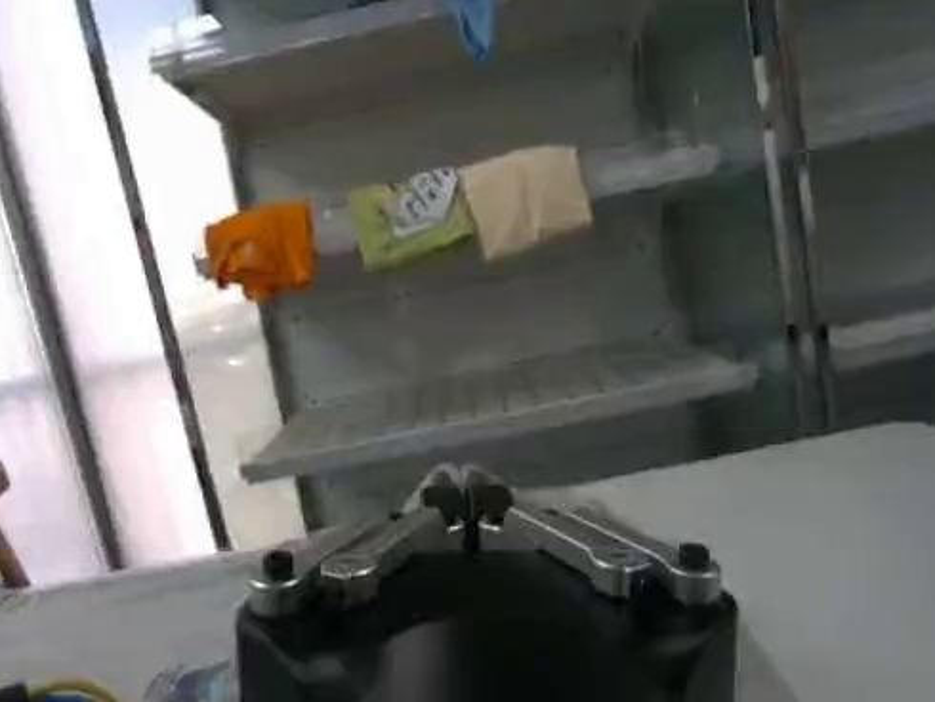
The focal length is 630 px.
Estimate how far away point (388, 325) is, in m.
1.45
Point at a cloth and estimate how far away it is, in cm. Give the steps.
Pixel: (525, 191)
Edge pixels: (473, 215), (580, 181)
Apparent span = sqrt((580 - 473)^2 + (215 - 181)^2) = 112 px
Actual span ≈ 18.4 cm
Depth = focal length * actual span / apparent span = 630 * 18.4 / 112 = 103.5 cm
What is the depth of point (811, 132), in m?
0.97
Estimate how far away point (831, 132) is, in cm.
97.6
